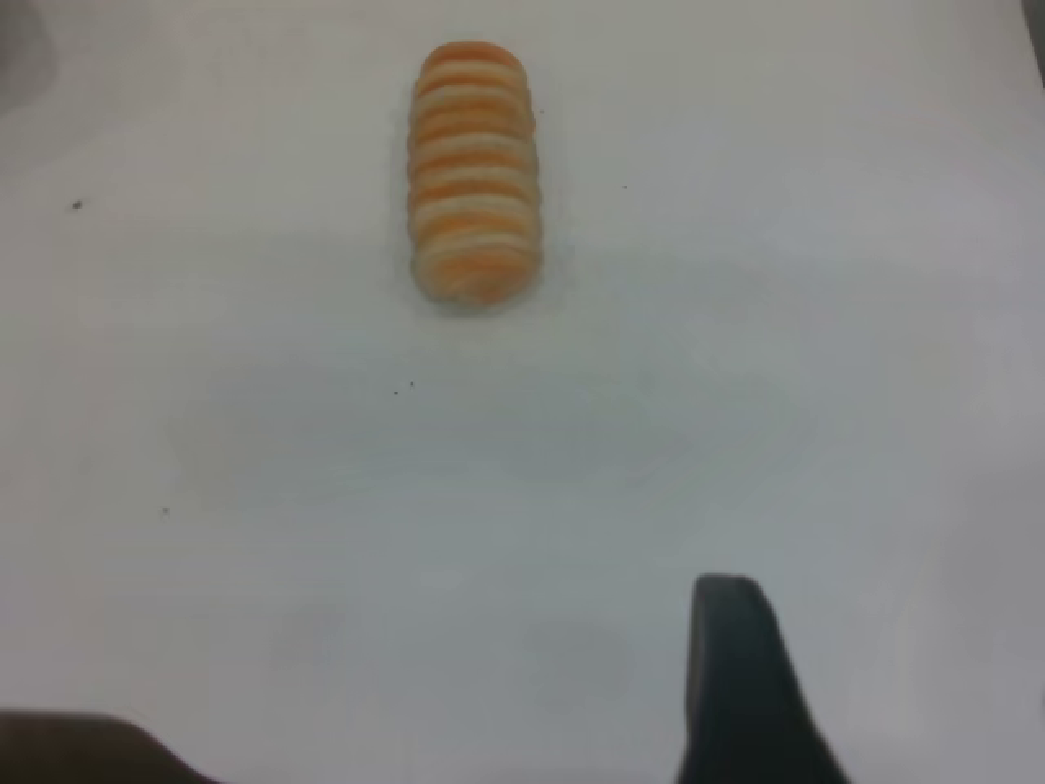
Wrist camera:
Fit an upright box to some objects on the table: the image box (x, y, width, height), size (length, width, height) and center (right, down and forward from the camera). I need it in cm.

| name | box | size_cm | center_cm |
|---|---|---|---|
| brown bread roll | [408, 42, 134, 265] | [13.7, 6.1, 4.5] | [-2.4, -10.4, 49.3] |

